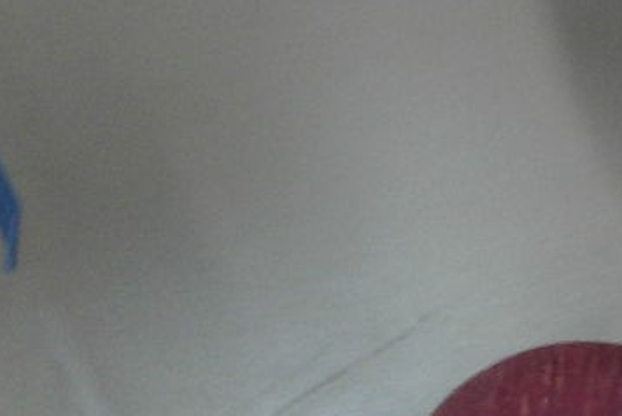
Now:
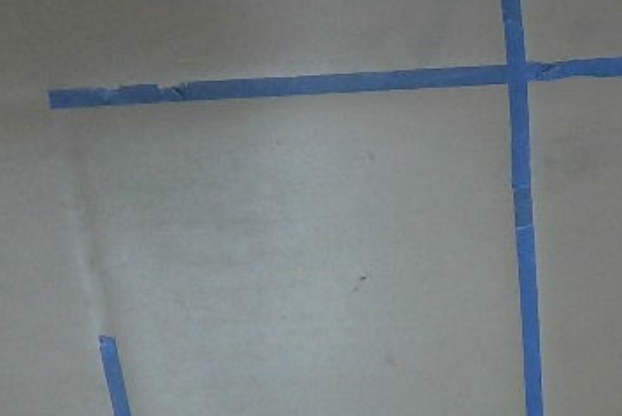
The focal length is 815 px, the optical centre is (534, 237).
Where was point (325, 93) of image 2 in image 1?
hidden
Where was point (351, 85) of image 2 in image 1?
hidden
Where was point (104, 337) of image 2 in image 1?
out of view
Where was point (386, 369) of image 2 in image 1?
out of view
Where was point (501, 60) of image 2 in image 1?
out of view
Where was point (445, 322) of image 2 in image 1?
out of view
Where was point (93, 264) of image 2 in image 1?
out of view
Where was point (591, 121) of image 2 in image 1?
out of view
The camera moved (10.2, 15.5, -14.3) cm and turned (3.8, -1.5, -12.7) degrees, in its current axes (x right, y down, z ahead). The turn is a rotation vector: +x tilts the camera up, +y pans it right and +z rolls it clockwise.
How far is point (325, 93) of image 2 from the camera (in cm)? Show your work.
Match in image 1: hidden, so can't triangulate
Estimated depth ≈ 42.8 cm
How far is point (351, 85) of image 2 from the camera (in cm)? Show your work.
Match in image 1: hidden, so can't triangulate
Estimated depth ≈ 42.7 cm
